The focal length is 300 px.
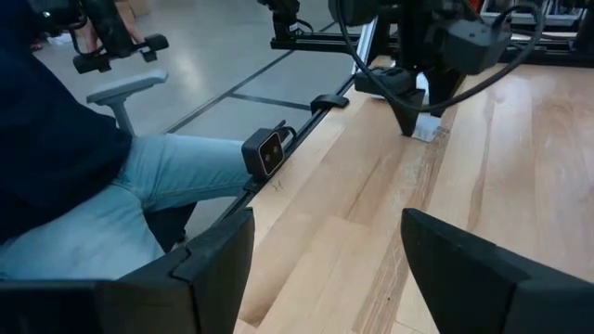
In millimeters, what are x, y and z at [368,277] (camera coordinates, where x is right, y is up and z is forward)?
(62, -95, 263)

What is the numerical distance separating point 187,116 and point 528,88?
223.0cm

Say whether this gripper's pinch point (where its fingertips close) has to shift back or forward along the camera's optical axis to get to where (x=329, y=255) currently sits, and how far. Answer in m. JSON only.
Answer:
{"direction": "forward", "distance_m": 0.176}

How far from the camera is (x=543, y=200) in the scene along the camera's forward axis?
301 mm

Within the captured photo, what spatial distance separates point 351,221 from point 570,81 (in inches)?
17.76

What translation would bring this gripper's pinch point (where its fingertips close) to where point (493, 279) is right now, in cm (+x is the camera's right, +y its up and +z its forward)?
(3.0, -0.5, -4.6)

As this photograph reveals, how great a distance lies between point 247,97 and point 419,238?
248.7cm

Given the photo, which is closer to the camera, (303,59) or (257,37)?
(303,59)

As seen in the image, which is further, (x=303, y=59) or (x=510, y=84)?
(x=303, y=59)

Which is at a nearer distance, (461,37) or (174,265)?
(174,265)

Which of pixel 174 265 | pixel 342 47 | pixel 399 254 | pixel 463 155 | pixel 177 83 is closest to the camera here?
pixel 174 265

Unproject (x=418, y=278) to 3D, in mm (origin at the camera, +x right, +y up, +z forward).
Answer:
(38, -34, 94)

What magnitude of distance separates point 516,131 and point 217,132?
1912 millimetres

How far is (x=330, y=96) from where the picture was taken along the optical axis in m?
0.512

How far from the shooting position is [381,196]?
1.097 feet

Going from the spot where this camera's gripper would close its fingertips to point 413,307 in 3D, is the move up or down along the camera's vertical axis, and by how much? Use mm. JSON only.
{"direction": "down", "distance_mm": 92}

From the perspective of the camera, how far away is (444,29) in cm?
29.8

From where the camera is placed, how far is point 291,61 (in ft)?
9.739

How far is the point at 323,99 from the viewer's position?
0.508 m

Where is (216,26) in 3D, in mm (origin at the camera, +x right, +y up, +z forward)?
(-1179, 2073, 4369)

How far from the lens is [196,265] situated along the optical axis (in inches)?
2.53

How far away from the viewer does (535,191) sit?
312 mm

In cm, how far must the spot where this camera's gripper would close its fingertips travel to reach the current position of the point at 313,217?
21.6

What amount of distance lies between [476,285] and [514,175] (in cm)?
33.3

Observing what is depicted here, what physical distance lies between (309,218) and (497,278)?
264 mm

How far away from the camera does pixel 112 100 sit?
0.776 meters

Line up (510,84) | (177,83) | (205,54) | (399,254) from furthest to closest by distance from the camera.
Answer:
(205,54), (177,83), (510,84), (399,254)
